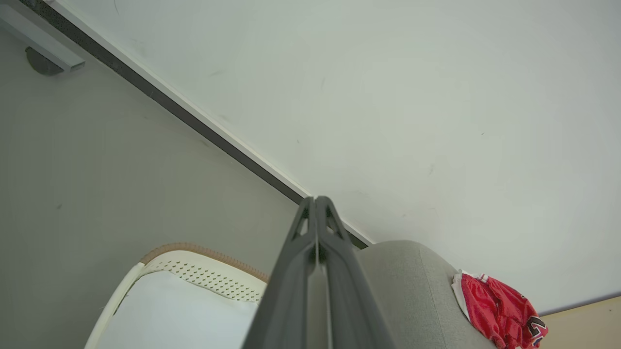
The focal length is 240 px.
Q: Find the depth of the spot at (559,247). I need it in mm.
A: 918 mm
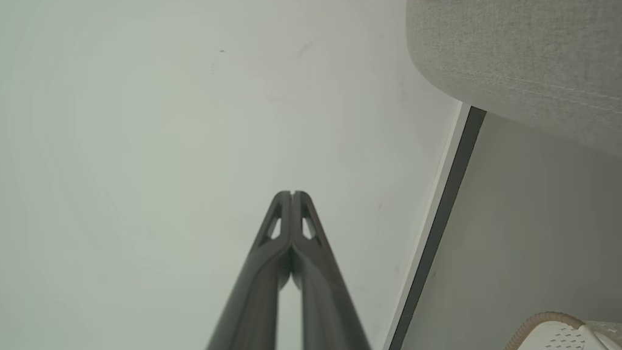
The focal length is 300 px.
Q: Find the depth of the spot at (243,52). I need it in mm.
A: 587 mm
